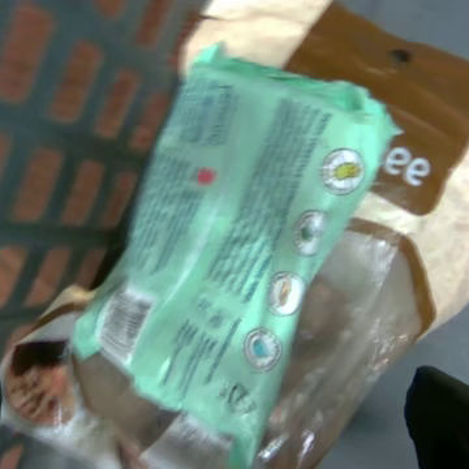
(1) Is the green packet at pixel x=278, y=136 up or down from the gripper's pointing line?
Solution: Up
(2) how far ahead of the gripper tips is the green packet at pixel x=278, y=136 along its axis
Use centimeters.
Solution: 5.5 cm
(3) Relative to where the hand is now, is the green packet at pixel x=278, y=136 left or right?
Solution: Right
